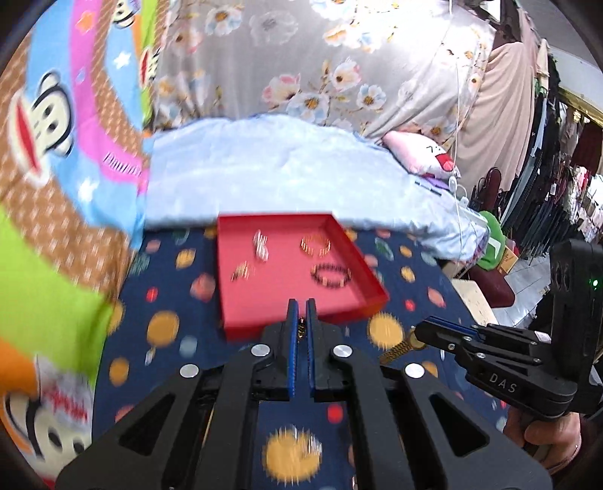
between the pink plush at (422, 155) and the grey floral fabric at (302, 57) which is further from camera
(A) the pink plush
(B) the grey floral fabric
A

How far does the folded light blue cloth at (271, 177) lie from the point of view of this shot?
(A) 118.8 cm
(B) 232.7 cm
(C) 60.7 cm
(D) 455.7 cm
C

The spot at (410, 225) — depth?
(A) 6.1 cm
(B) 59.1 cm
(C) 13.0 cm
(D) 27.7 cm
B

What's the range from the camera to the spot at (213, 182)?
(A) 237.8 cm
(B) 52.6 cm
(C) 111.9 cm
B

